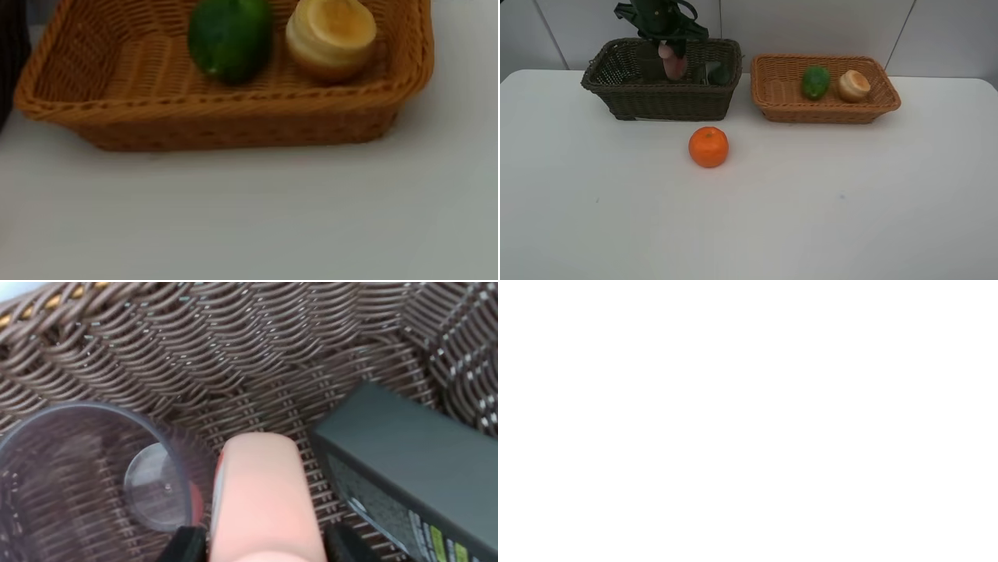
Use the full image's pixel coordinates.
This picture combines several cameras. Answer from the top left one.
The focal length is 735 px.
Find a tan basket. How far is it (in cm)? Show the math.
Position in the image: (228, 115)
Opposite edges: (25, 69), (433, 40)
Size in the image = √((433 − 25)² + (69 − 40)²) = 409 px
True size ≈ 29.2 cm
Distance = focal length × true size / size in the image = 735 × 29.2 / 409 = 52.5 cm
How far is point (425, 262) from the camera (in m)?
0.468
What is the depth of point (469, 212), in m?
0.492
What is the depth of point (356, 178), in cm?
52.5
